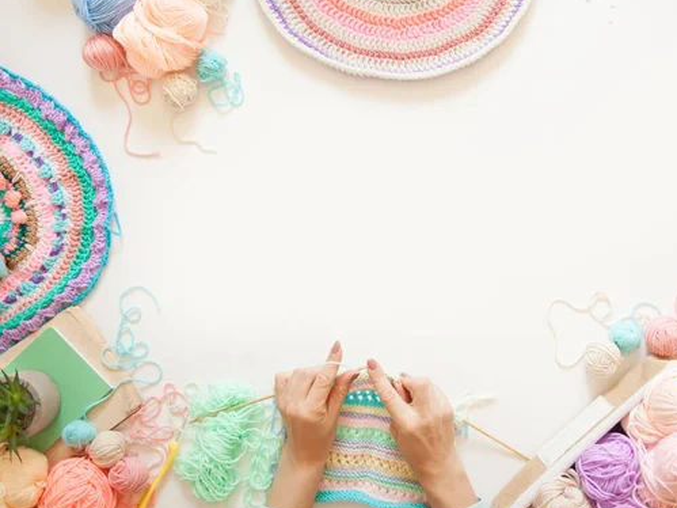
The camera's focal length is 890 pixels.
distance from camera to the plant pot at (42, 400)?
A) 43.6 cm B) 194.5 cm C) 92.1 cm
C
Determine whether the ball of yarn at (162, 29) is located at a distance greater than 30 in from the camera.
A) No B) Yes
B
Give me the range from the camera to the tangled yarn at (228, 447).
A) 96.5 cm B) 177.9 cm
A
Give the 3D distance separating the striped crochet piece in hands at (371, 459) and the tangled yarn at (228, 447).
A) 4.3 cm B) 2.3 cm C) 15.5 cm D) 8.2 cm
C
